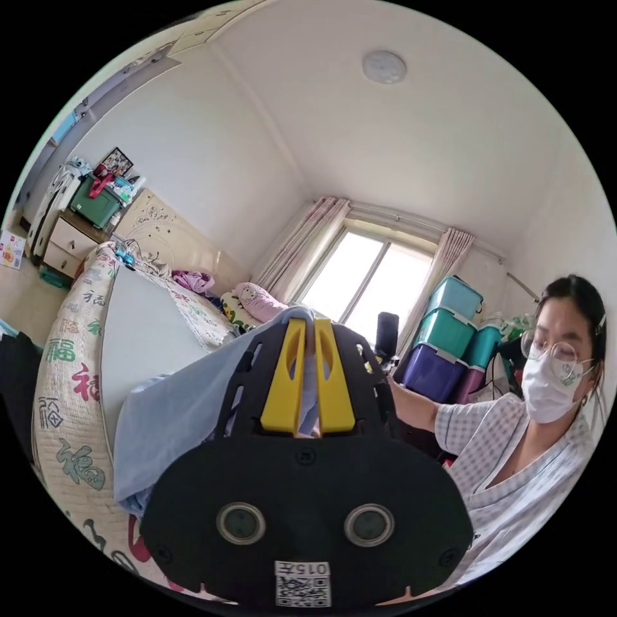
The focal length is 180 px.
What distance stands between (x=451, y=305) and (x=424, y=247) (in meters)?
1.24

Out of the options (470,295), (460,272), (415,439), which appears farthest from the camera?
(460,272)

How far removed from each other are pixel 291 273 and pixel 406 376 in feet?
5.77

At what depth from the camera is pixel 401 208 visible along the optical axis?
2009 millimetres

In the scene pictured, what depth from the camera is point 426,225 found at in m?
1.90

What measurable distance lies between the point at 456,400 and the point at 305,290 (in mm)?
2122

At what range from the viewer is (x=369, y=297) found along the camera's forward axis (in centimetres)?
215.9

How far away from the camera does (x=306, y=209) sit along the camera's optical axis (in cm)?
266.0

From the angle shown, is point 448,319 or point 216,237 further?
point 216,237

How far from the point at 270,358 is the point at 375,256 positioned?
2518mm

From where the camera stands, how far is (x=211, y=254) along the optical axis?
192.3cm

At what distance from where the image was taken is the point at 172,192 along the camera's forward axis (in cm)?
124.5

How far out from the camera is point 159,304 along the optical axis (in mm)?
756

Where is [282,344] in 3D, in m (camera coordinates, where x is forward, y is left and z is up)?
(0.098, 0.016, -0.017)

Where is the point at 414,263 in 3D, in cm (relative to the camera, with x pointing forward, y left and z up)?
(206.2, -132.9, 64.6)

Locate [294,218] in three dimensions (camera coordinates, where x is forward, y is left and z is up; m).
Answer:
(2.660, 0.282, 1.526)

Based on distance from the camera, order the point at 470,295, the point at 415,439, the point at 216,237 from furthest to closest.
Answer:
1. the point at 216,237
2. the point at 470,295
3. the point at 415,439

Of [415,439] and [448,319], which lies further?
[448,319]

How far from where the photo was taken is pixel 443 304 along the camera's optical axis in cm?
116.0

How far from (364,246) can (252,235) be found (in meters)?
1.59

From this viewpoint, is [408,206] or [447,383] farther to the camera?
[408,206]

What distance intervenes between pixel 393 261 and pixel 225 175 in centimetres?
235.6

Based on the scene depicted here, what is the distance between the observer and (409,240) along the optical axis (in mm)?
2077
